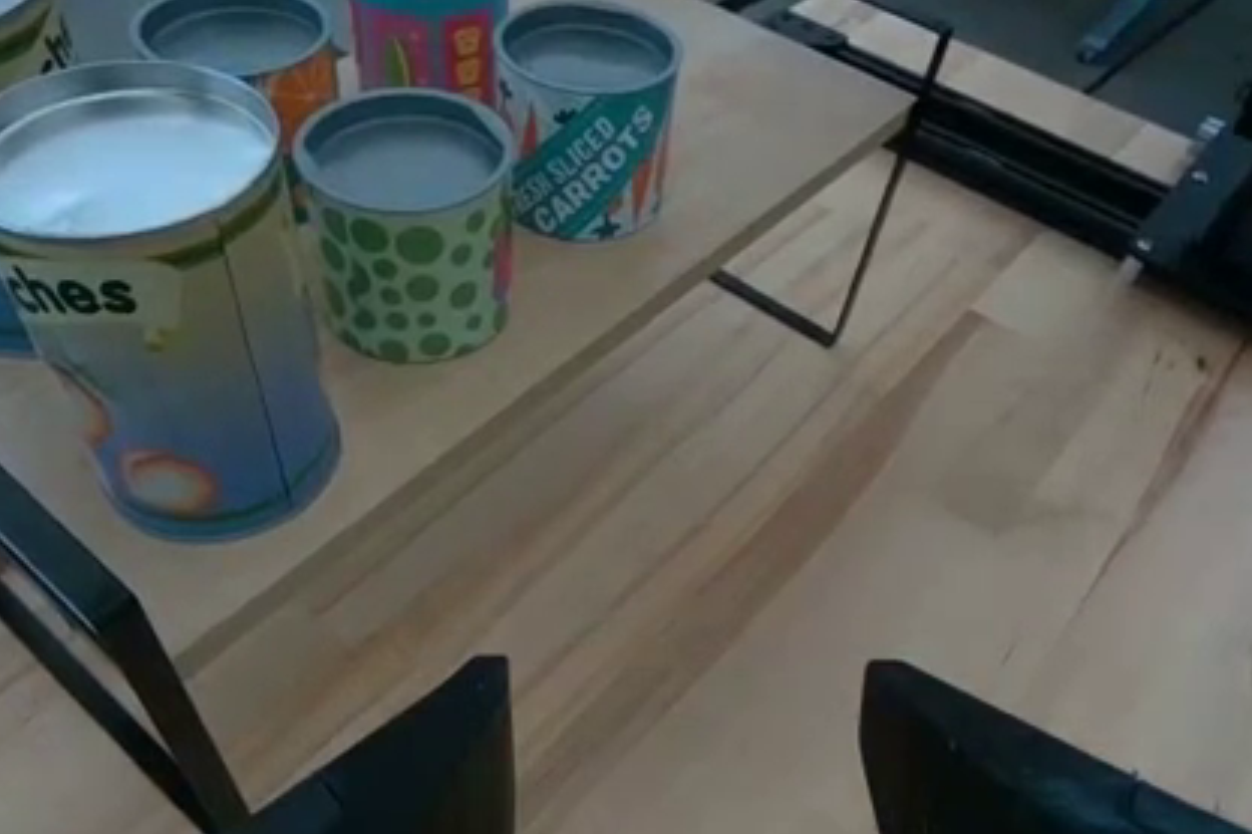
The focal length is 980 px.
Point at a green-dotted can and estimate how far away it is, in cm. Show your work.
Pixel: (404, 155)
Edges: (401, 91), (401, 362)
Apparent span = 362 - 91 = 271 px
Actual span ≈ 8.1 cm
Depth = focal length * actual span / apparent span = 980 * 8.1 / 271 = 29.3 cm
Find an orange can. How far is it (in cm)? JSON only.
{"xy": [251, 34], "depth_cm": 32.2}
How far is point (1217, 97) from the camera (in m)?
2.60
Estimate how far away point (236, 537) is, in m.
0.26
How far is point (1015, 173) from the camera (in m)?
0.66
